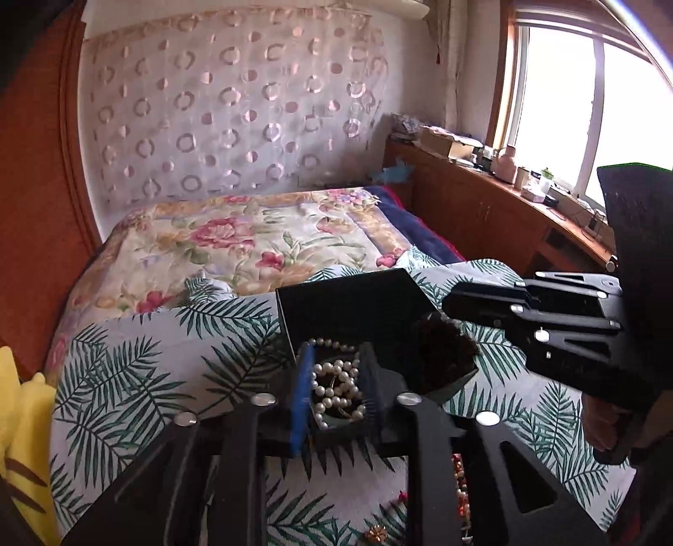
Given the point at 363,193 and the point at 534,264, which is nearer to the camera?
the point at 534,264

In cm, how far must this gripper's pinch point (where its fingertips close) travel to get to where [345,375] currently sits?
7.2

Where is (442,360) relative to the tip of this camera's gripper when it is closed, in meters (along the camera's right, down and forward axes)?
(0.084, 0.024, 0.055)

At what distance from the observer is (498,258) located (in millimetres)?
1231

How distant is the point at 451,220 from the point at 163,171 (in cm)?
202.6

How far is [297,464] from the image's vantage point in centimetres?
15.5

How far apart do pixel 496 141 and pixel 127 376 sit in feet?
7.071

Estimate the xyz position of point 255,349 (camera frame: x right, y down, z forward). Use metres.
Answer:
(-0.076, 0.060, 0.230)

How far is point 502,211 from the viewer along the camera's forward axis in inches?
44.81

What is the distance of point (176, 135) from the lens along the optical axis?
1.312 m

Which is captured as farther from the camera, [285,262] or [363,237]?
[363,237]

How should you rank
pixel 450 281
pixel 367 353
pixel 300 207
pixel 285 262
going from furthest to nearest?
pixel 300 207 → pixel 285 262 → pixel 450 281 → pixel 367 353

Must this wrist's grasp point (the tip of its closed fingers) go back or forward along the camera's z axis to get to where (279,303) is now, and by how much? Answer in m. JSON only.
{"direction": "forward", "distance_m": 0.068}

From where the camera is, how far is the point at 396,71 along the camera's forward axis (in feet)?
4.962

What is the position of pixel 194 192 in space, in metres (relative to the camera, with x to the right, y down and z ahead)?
(-1.052, -0.697, 1.635)

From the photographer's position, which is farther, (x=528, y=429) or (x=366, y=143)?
(x=366, y=143)

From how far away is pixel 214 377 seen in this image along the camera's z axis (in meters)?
0.201

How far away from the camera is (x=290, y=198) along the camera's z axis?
1.231 metres

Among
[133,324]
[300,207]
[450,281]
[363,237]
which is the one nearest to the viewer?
[133,324]

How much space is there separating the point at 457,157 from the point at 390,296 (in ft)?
5.338

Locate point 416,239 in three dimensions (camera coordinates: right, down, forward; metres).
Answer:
(0.327, -0.189, 1.010)

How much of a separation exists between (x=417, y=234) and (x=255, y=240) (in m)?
0.656

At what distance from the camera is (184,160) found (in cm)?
145.5

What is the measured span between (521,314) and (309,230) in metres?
0.929

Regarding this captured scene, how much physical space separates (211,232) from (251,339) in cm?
84.2

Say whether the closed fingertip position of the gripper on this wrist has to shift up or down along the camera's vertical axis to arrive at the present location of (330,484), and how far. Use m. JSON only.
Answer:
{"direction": "down", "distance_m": 0.107}

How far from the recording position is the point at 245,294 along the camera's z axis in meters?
0.674
